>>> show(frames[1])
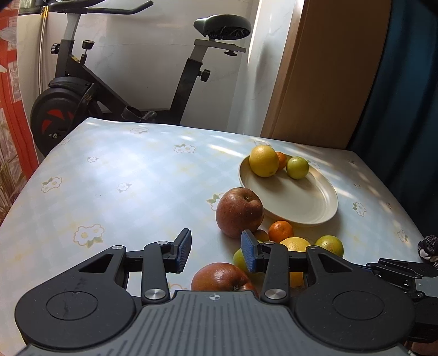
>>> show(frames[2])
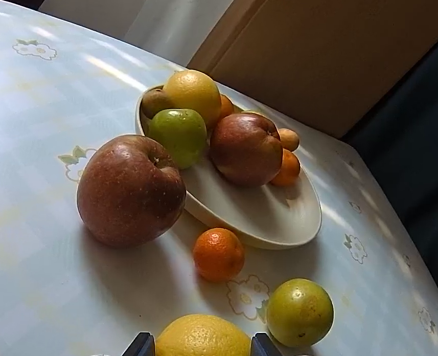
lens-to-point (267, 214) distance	34.9 cm
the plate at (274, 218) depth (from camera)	35.1 cm
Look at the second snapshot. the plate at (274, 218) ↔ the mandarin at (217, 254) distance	12.5 cm
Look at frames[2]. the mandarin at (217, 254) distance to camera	23.9 cm
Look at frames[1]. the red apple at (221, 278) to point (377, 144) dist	71.1 cm
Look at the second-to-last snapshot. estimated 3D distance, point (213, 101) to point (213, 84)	10.5 cm
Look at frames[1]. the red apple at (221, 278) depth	17.0 cm
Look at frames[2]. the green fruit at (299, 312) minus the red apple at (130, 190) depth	3.5 cm
